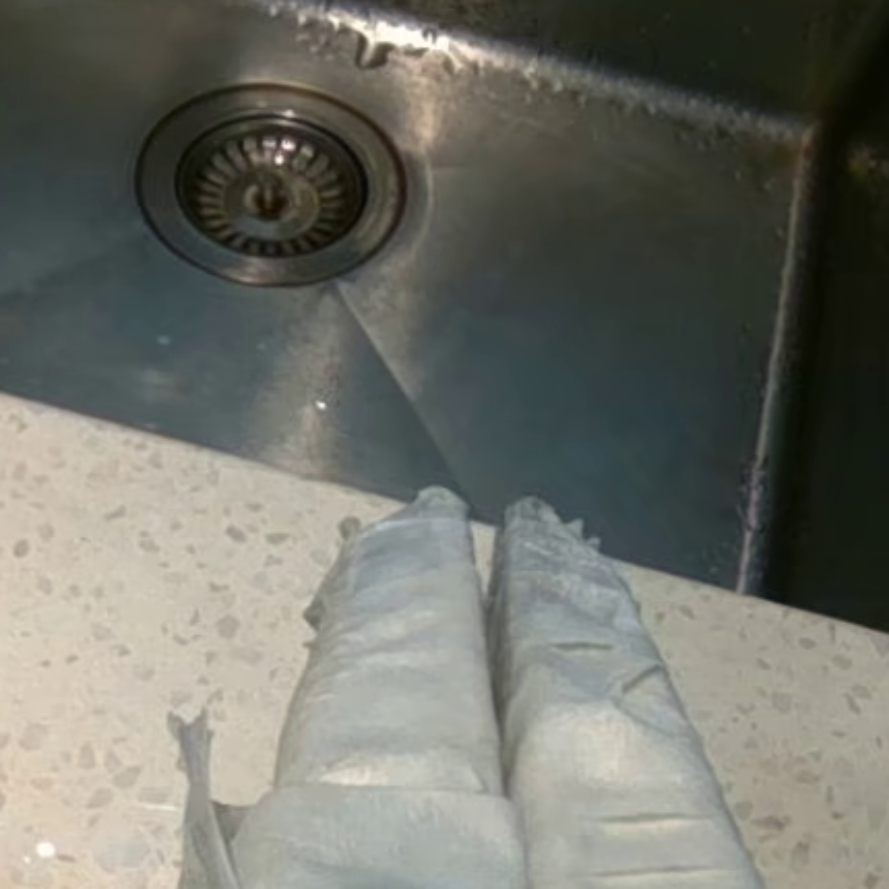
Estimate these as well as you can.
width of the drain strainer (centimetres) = 11.6
